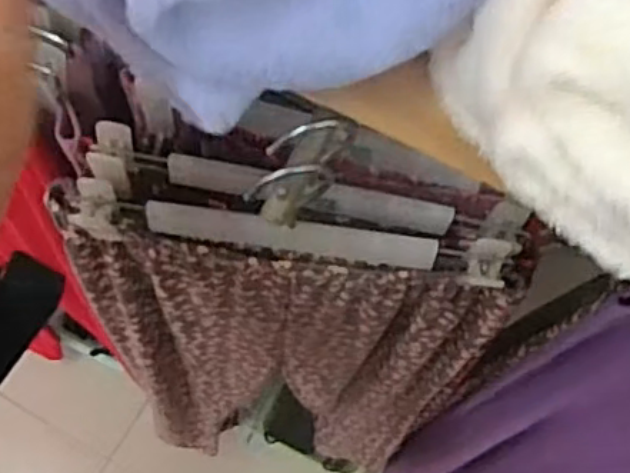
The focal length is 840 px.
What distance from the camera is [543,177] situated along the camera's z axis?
0.416 metres

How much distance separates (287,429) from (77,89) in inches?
38.83

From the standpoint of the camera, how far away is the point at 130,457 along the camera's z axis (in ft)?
5.025

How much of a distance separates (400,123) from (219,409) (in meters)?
0.705

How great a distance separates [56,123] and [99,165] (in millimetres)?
50

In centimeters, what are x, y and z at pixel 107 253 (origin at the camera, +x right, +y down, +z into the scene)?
(-15.8, 1.5, 63.7)

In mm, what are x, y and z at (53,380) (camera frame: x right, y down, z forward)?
(-480, 266, 1499)

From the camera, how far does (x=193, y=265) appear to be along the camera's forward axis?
63.2 centimetres

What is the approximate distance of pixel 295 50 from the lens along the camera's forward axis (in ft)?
1.419

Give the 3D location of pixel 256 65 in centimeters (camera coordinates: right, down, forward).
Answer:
(-3.0, -8.5, 43.8)

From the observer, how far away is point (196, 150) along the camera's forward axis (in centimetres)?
65.8

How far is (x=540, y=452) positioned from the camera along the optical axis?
116.3 cm

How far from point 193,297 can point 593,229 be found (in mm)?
377

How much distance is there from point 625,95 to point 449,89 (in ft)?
0.390

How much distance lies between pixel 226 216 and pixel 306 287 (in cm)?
11.1

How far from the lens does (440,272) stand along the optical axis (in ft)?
1.965

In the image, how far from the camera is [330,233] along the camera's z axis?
1.849ft

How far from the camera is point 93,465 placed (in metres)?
1.513
